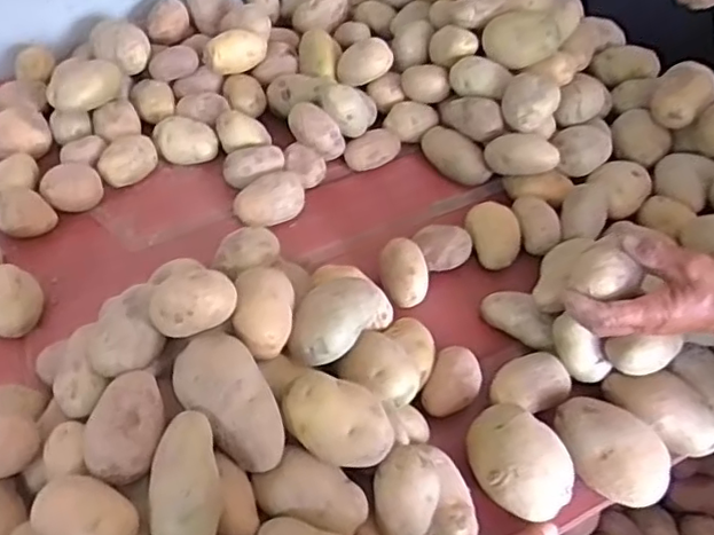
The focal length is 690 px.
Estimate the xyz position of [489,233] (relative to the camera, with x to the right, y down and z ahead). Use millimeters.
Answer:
(136, -36, 733)

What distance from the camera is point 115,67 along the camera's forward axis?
763 millimetres

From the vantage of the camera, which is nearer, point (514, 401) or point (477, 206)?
point (514, 401)

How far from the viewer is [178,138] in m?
0.762

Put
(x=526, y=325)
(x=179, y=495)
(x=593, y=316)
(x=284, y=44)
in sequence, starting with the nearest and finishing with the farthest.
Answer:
(x=179, y=495)
(x=593, y=316)
(x=526, y=325)
(x=284, y=44)

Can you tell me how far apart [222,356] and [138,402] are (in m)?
0.069

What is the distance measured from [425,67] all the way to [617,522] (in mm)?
591

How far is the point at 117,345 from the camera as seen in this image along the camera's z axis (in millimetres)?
499

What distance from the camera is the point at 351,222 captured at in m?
0.764

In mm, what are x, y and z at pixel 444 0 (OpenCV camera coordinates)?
(103, -324, 848)

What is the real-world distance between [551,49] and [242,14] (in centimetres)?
37.1

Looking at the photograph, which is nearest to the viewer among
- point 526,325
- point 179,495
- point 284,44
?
point 179,495

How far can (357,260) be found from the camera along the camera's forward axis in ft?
2.462

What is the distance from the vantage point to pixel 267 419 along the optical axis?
1.582ft

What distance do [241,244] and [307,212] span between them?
0.506 feet

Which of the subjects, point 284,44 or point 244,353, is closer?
point 244,353

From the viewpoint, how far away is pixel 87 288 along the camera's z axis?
2.184ft

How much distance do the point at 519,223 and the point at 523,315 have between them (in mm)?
116

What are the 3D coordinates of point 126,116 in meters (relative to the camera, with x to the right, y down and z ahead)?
(-0.268, -0.176, 0.773)

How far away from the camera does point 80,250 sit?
0.694 metres

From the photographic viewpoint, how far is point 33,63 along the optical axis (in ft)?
2.604

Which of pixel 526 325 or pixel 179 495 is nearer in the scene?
pixel 179 495

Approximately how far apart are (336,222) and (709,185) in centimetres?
40.4
